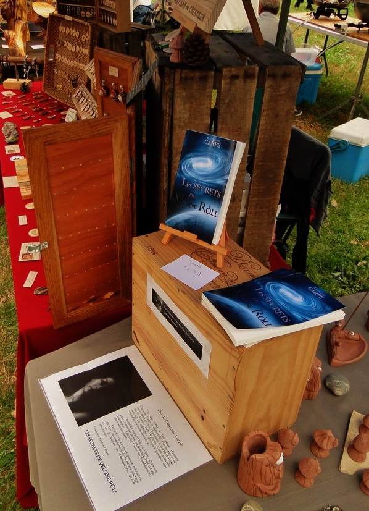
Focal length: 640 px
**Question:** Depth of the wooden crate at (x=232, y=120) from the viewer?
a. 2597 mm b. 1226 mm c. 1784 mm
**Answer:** b

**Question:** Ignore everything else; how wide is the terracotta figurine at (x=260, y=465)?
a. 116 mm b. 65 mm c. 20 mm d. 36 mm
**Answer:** b

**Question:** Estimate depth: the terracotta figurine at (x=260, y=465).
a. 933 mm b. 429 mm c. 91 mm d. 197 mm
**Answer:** a

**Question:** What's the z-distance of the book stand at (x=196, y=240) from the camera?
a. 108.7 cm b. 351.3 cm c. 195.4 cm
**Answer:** a

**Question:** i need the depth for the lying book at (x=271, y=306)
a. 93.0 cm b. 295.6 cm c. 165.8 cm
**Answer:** a

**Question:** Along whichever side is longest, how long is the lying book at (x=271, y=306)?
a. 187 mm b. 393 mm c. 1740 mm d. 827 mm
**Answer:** a

